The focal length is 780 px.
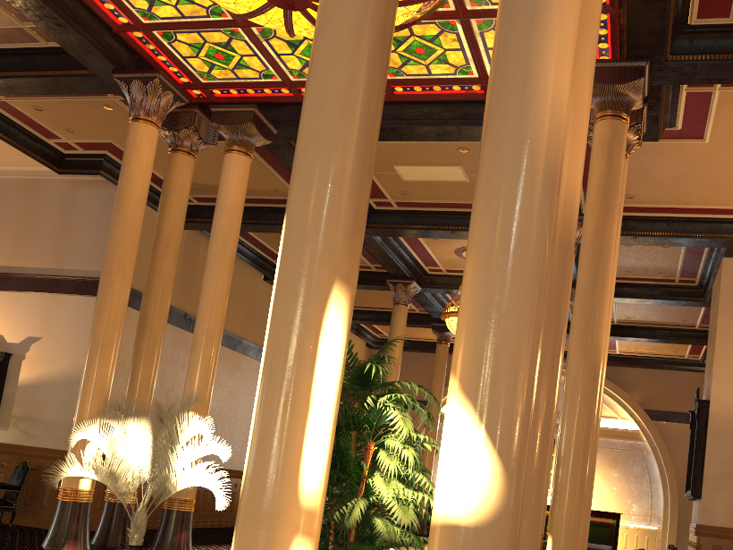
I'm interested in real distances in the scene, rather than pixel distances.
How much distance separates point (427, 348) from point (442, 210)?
12048 mm

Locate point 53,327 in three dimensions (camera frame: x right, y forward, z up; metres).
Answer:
(-5.42, 14.16, -0.96)

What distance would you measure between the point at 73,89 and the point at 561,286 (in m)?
8.82

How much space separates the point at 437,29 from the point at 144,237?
8.08 meters

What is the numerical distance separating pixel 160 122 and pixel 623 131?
5581 mm

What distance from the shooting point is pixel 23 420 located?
13.8m

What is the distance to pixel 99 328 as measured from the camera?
370 inches

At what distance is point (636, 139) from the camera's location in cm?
893

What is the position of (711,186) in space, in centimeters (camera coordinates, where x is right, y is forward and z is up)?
(501, 1123, 130)

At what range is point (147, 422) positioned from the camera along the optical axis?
1001 centimetres

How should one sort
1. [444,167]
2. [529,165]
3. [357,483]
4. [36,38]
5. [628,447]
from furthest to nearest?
[628,447] > [444,167] > [36,38] > [357,483] > [529,165]

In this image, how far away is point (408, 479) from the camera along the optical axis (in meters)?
3.89

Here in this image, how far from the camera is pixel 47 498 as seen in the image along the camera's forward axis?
1321 cm

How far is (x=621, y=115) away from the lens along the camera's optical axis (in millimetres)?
8127

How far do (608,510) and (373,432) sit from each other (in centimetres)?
2079

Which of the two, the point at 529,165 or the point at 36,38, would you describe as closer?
the point at 529,165

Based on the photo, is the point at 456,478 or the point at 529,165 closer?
the point at 456,478

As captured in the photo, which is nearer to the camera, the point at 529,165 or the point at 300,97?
the point at 529,165

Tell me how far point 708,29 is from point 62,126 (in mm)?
9462

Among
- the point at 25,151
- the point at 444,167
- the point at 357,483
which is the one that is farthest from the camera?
the point at 25,151

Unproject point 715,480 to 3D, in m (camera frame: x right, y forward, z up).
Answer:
(5.77, 11.97, -3.32)

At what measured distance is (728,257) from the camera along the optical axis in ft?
42.6

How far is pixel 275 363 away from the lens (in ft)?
10.5
